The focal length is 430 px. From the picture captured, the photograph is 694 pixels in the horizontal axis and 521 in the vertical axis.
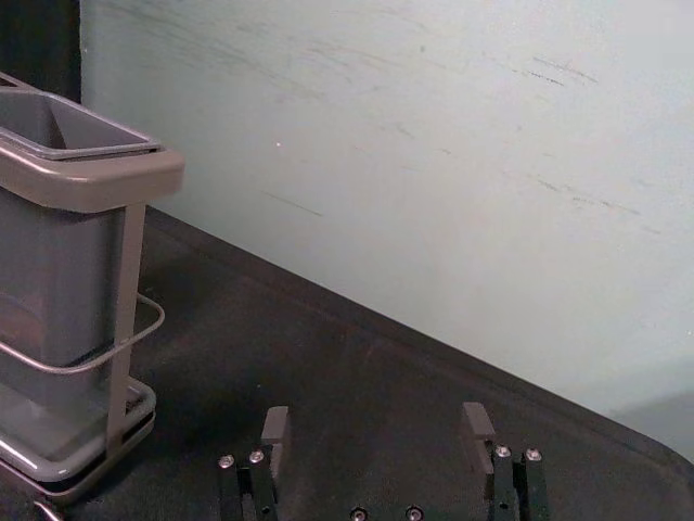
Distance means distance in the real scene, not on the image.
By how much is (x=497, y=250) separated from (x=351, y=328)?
0.376 m

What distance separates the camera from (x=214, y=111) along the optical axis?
74.4cm

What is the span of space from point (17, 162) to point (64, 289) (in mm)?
54

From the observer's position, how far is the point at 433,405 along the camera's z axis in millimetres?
338

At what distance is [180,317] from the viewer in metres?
0.344

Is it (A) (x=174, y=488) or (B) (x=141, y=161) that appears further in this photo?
(A) (x=174, y=488)

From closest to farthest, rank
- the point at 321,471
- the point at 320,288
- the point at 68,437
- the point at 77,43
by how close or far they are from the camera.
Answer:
1. the point at 68,437
2. the point at 321,471
3. the point at 320,288
4. the point at 77,43

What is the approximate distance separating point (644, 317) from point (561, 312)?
0.376 ft

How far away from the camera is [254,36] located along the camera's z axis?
676 mm

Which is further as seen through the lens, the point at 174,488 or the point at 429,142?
the point at 429,142

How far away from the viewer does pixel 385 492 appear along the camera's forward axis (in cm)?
26.5

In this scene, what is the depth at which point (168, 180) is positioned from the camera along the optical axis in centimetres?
16.9

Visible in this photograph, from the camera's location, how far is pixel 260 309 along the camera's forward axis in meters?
0.380

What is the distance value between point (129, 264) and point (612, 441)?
1.299 ft

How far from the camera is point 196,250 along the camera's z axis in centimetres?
42.4

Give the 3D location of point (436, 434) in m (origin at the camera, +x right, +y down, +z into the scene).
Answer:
(0.067, 0.128, 0.314)

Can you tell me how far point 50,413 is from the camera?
20.9 cm

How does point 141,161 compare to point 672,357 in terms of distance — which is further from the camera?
point 672,357

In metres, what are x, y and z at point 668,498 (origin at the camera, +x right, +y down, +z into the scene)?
(0.250, 0.184, 0.329)

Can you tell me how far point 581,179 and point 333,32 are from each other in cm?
42.2

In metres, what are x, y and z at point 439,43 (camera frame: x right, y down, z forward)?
(0.132, -0.307, 0.599)

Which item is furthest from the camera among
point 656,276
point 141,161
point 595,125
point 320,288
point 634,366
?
point 634,366

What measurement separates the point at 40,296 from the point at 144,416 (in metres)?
0.116
